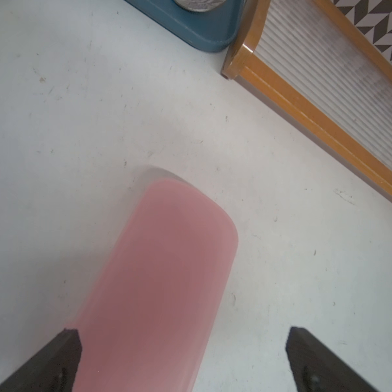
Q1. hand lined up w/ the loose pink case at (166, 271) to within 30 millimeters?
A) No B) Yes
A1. B

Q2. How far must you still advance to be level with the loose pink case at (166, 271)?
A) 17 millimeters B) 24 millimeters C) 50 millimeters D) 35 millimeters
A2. C

